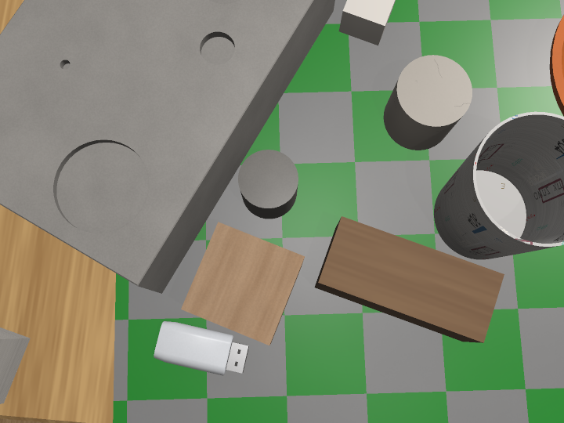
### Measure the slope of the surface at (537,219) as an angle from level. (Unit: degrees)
87°

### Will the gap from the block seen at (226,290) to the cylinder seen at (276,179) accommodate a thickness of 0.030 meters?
no

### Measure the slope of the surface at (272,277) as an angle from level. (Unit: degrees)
0°

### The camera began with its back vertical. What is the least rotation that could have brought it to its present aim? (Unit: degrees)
79°

